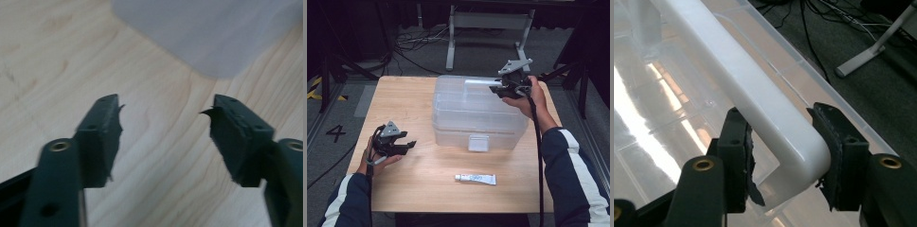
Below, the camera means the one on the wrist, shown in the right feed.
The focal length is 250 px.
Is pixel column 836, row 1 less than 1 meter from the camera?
No.
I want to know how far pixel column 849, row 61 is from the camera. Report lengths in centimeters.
146.8 centimeters.
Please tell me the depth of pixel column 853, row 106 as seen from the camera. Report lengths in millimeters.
1353 millimeters.
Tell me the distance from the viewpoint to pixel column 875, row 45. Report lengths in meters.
1.537 meters.
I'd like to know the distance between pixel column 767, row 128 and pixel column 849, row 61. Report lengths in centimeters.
150.3 centimeters.
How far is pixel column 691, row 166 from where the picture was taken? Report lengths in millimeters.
69 millimeters.
